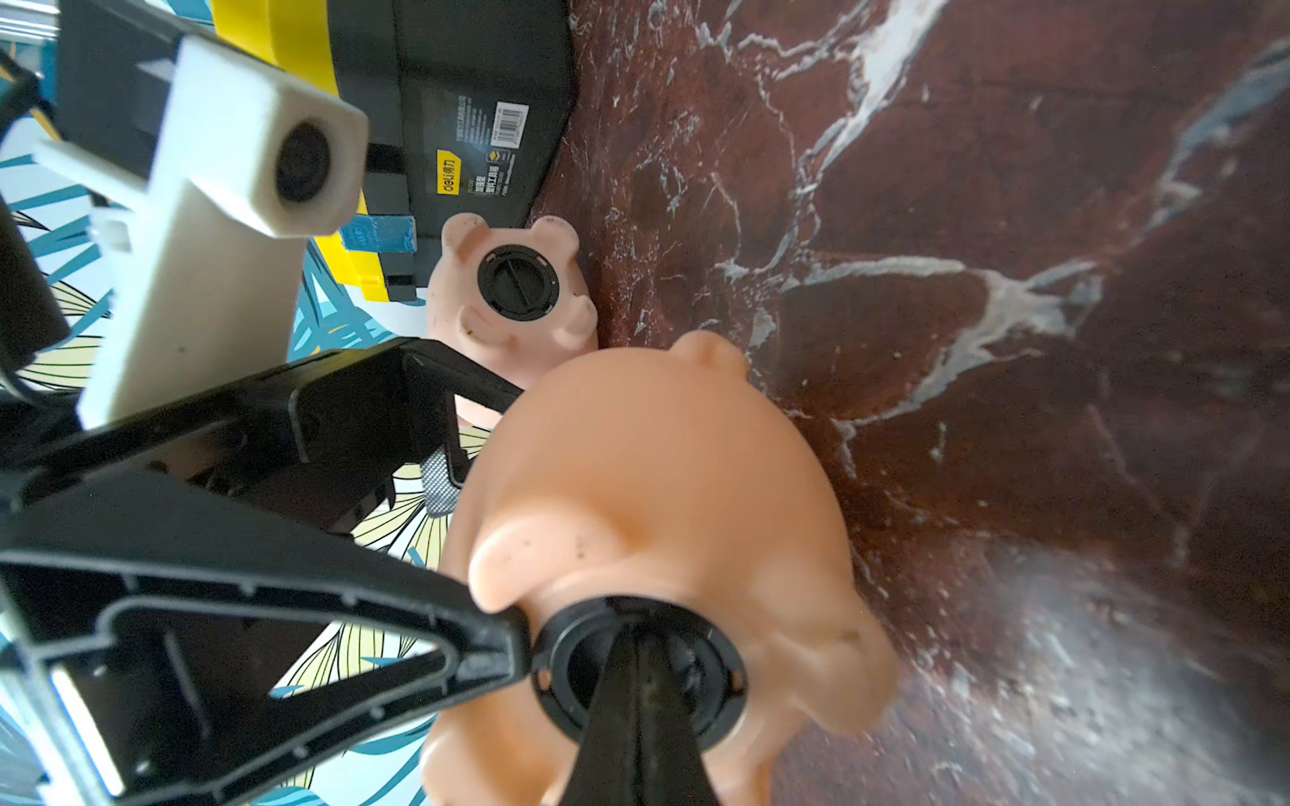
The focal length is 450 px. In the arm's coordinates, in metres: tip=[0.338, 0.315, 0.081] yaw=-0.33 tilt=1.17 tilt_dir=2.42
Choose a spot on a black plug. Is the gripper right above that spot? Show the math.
Black plug: at (558, 671)
Spot straight below the gripper: (636, 655)
Error right in the image: about 0.001 m
Error up in the image: about 0.003 m
Image right, in the arm's axes = (cos(yaw), sin(yaw)) = (cos(-0.33), sin(-0.33)) = (0.946, -0.324)
Image up, in the arm's axes = (-sin(yaw), cos(yaw)) = (0.324, 0.946)
Move = error right * image right + error up * image up = 0.001 * (0.946, -0.324) + 0.003 * (0.324, 0.946) = (0.002, 0.003) m
New position = tip + move = (0.338, 0.315) + (0.002, 0.003) = (0.340, 0.318) m
Length of the move = sqrt(0.002^2 + 0.003^2) = 0.004 m
Lined up (within 0.02 m)? 0.004 < 0.02, so yes
